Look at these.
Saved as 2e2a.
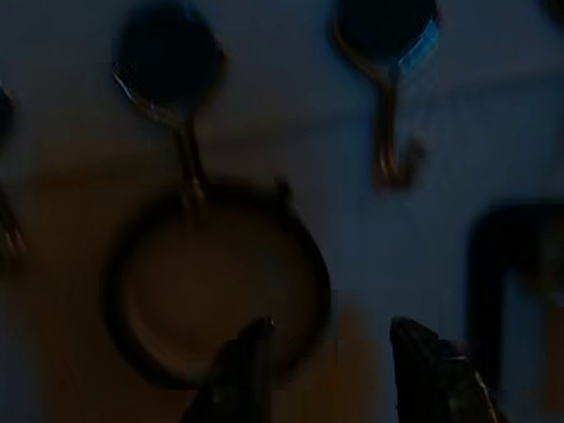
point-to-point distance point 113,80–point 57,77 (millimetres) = 11
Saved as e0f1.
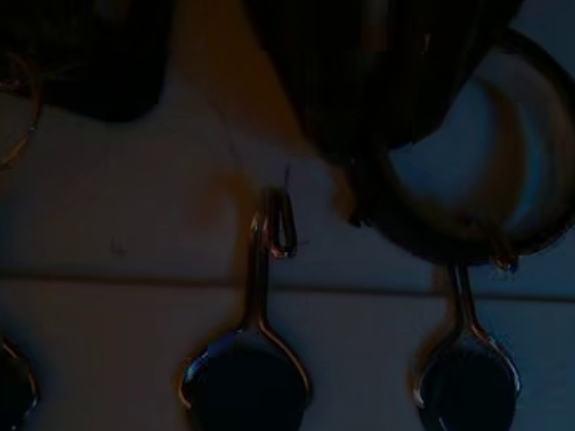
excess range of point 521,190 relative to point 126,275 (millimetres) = 26
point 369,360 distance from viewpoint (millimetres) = 114
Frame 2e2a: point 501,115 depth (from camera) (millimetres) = 132
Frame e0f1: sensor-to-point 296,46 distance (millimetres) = 81
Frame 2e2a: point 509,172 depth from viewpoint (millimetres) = 135
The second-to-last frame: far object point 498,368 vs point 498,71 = point 498,368
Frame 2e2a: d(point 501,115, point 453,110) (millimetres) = 10
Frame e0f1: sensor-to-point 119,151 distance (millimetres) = 107
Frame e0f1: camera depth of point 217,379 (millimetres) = 104
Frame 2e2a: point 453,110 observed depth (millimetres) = 131
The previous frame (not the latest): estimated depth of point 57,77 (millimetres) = 122
